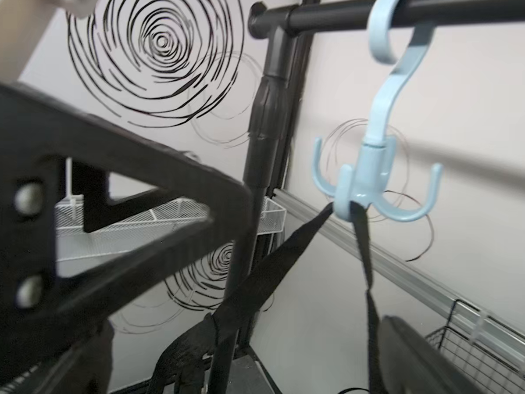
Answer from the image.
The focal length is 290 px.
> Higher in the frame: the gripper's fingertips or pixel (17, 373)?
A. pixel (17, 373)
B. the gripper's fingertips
B
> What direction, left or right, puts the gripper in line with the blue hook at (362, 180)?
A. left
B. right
B
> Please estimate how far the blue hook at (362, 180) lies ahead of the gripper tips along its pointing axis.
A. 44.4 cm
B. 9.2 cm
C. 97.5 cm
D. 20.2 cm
B
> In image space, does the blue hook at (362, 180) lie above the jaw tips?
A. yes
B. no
A
